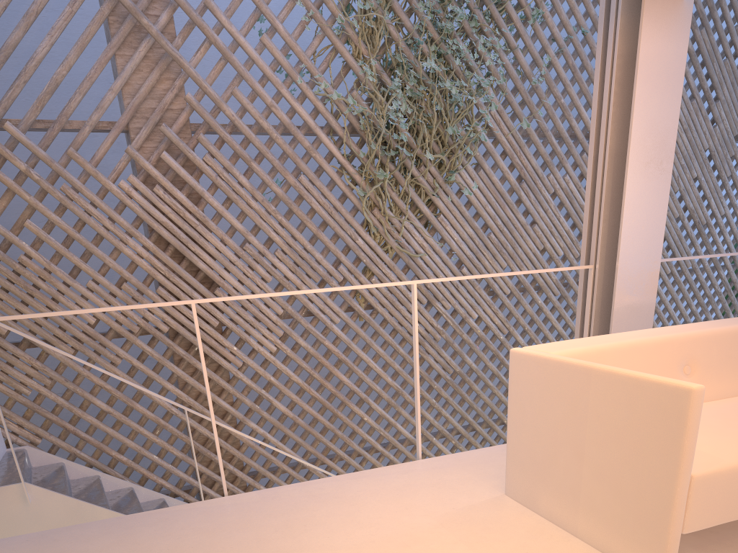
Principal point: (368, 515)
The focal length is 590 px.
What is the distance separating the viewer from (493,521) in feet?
4.31

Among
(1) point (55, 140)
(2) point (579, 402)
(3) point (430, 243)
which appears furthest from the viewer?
(1) point (55, 140)

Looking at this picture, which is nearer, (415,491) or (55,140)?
(415,491)

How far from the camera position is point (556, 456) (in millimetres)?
1230

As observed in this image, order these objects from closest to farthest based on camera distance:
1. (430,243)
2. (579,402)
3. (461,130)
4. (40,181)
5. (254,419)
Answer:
(579,402) → (40,181) → (461,130) → (430,243) → (254,419)

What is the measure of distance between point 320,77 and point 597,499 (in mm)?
2412

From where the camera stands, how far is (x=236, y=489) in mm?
3003

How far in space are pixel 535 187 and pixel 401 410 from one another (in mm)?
1391

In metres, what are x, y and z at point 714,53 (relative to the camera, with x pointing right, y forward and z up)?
(2.02, 3.46, 2.69)

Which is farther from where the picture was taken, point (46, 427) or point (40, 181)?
point (46, 427)

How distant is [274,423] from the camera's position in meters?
2.98

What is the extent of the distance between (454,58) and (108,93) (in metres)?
1.52

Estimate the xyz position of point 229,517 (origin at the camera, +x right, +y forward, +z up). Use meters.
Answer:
(-0.34, 1.43, -0.01)

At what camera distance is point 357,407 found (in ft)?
10.4

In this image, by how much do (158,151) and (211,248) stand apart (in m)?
0.40

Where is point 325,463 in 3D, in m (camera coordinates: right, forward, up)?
(-0.23, 3.19, 0.28)

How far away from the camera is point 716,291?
4.16 meters

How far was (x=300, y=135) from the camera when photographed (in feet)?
8.48

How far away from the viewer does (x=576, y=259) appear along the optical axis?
3.57 meters

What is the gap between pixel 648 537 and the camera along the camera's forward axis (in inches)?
40.6

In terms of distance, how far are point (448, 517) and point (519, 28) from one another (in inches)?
113

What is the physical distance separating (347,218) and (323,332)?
53 centimetres

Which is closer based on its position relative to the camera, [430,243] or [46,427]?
[46,427]
